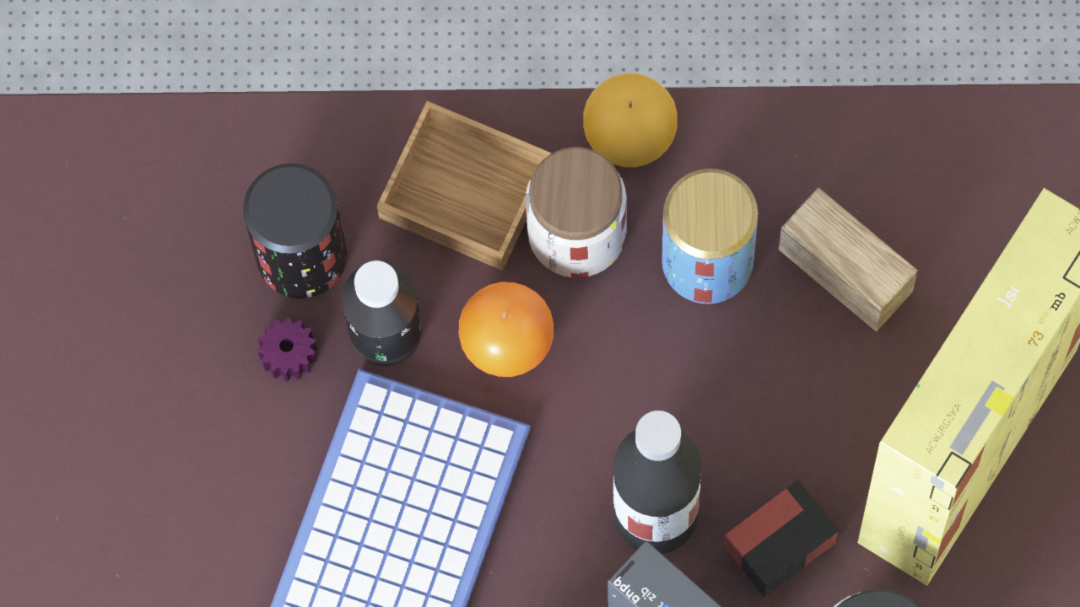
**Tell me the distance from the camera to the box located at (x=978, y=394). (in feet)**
9.5 ft

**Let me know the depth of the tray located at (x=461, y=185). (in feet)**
10.6 ft

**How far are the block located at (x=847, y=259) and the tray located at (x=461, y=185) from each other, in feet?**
1.0 ft

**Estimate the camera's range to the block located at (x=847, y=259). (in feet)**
10.4 ft

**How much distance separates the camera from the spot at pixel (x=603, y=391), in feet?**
10.5 ft

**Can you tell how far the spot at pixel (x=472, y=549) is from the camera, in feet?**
10.3 ft

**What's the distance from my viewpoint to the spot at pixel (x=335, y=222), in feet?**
10.2 ft

